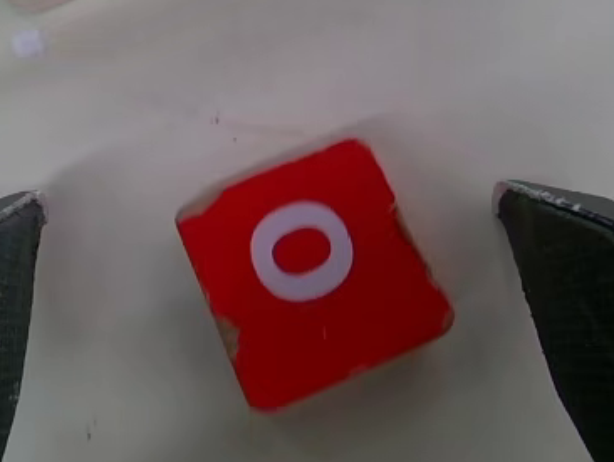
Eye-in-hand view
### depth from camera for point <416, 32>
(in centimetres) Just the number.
11.4

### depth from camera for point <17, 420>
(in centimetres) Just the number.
9.5

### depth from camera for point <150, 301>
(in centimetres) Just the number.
10.2

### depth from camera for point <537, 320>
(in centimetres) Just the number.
9.3

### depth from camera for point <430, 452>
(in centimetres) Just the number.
9.7

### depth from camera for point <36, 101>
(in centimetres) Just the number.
10.6

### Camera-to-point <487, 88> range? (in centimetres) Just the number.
11.3

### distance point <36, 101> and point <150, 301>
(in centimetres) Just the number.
4.0

